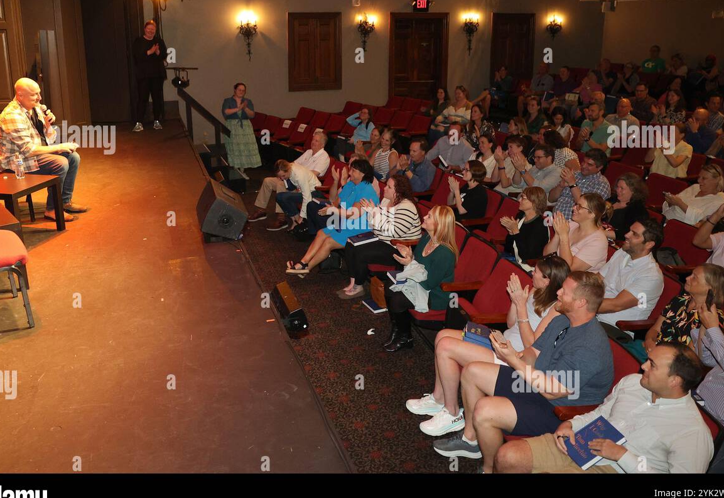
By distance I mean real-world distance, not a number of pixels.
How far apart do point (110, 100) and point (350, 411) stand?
27.9 feet

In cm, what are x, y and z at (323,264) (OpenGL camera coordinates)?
(-34, -14, -589)

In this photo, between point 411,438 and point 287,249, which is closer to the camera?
point 411,438

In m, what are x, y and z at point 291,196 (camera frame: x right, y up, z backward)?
(-0.74, 0.54, -6.86)

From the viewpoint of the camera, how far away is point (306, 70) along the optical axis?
1226cm

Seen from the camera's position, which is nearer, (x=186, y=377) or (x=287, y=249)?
(x=186, y=377)

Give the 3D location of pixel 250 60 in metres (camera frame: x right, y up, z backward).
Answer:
(-1.98, 3.36, -11.75)

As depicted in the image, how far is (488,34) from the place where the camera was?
13543 mm

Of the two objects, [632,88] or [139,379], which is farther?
[632,88]

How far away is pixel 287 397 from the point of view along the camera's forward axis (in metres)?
3.52

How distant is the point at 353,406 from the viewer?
378 cm

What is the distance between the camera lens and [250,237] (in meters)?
6.87

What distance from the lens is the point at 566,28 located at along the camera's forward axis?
1427 cm

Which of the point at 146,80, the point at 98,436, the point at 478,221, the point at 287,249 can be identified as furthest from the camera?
the point at 146,80

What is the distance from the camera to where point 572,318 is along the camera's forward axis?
10.1ft

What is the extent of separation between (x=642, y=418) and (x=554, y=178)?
374cm

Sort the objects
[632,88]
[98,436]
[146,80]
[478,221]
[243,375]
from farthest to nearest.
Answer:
[632,88] > [146,80] > [478,221] > [243,375] > [98,436]

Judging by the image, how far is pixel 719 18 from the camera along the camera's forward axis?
520 inches

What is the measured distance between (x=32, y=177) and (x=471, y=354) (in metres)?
4.13

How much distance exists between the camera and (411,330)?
15.0 ft

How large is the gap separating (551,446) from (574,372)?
364 millimetres

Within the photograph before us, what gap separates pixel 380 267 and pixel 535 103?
5.01 metres

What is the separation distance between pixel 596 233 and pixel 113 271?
3493mm
